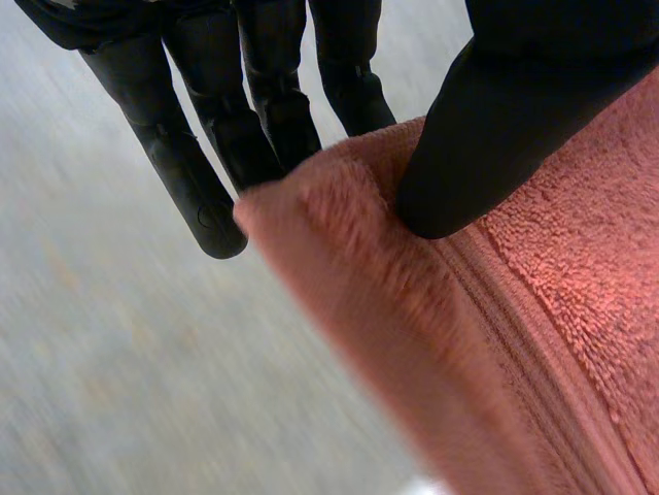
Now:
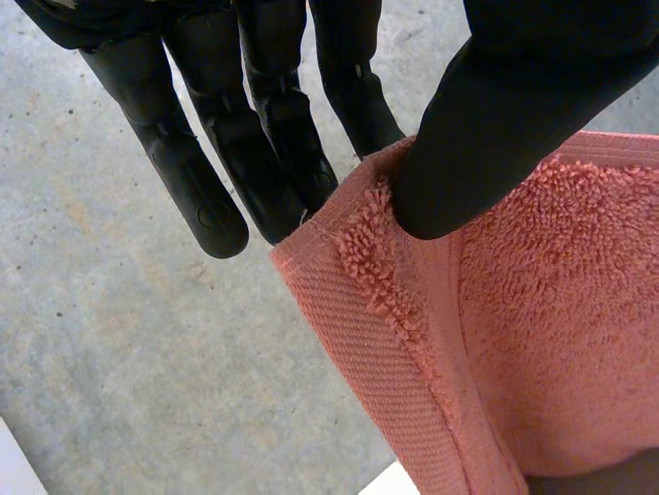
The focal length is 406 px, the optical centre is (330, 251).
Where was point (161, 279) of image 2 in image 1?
[150, 345]
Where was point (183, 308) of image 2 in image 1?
[173, 375]
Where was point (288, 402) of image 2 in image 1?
[276, 469]
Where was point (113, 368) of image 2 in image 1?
[99, 438]
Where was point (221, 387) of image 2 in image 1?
[210, 455]
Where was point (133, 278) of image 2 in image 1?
[122, 344]
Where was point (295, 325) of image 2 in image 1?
[283, 390]
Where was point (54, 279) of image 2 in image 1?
[40, 346]
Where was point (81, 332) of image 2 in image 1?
[67, 401]
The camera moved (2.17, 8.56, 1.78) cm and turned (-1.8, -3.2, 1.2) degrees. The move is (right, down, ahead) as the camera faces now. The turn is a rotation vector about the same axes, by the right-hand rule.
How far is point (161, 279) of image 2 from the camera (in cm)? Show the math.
Match in image 1: (150, 345)
Lens distortion: small
With the camera's turn undone = (150, 345) rotated by (1.8, 3.2, -1.2) degrees = (179, 333)
Disparity in y = 333 - 279 = 54 px
Pixels from centre = 333 - 251 = 82 px
Depth = (focal length · move down - pixels from centre · move ahead) / disparity = (406 · 8.56 - 82 · 1.78) / 54 = (3475.36 - 145.96) / 54 = 3329.4 / 54 = 61.7 cm
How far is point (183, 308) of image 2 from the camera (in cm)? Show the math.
Match in image 1: (173, 375)
Lens distortion: small
With the camera's turn undone = (173, 375) rotated by (1.8, 3.2, -1.2) degrees = (202, 362)
Disparity in y = 362 - 308 = 54 px
Pixels from centre = 362 - 251 = 111 px
Depth = (focal length · move down - pixels from centre · move ahead) / disparity = (406 · 8.56 - 111 · 1.78) / 54 = (3475.36 - 197.58) / 54 = 3277.78 / 54 = 60.7 cm
